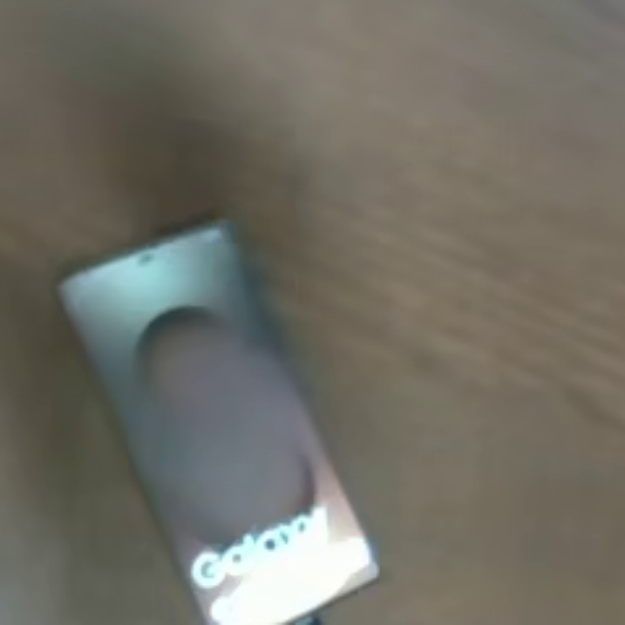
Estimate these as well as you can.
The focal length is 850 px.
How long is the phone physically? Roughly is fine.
Measured end to end, the phone is approximately 16 cm.

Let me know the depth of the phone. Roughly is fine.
Seen from the camera, the phone lies at a depth of 34 cm.

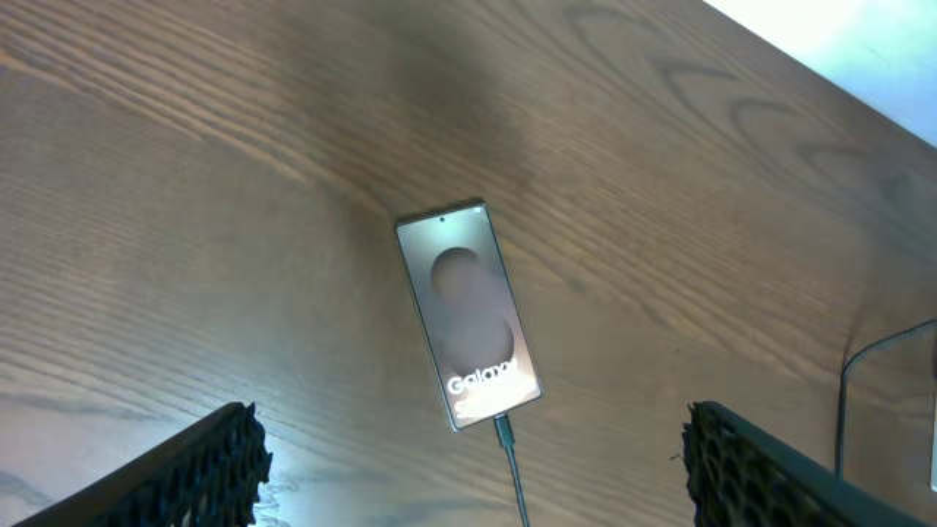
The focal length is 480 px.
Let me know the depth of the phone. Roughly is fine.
Seen from the camera, the phone lies at a depth of 37 cm.

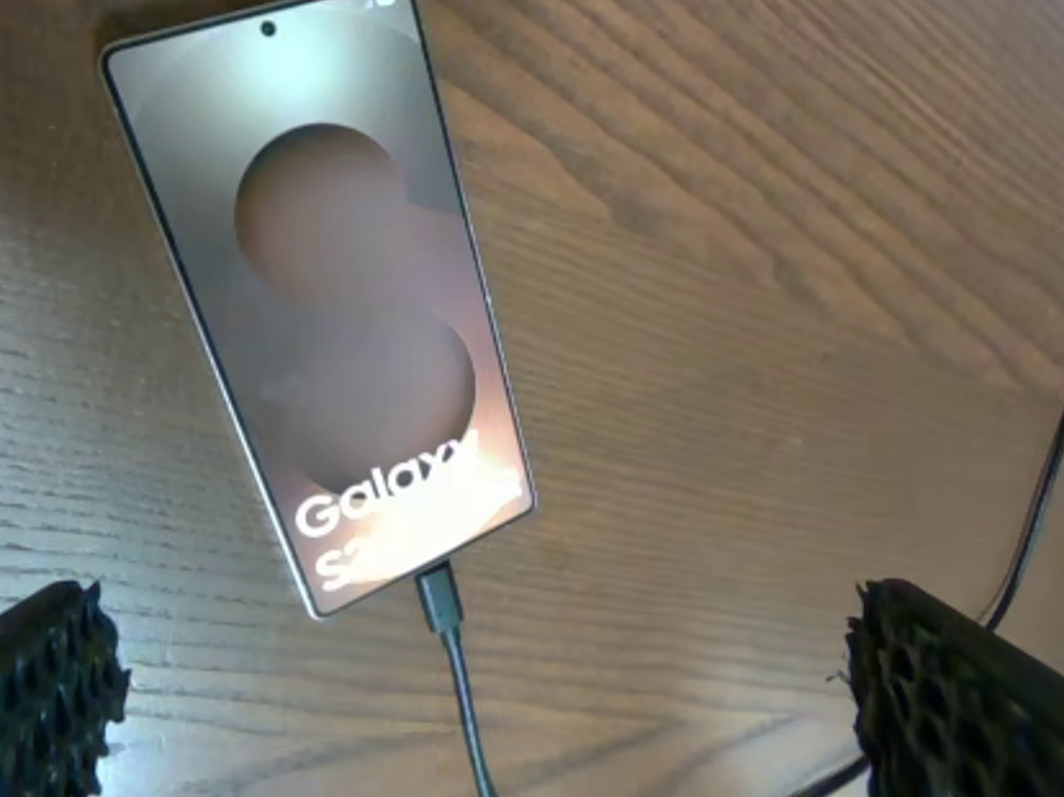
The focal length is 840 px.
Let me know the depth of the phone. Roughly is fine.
Seen from the camera, the phone lies at a depth of 20 cm.

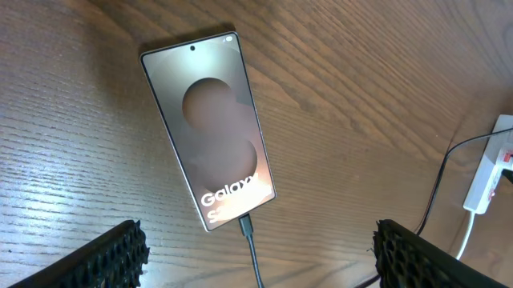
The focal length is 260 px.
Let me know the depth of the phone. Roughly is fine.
Seen from the camera, the phone lies at a depth of 20 cm.

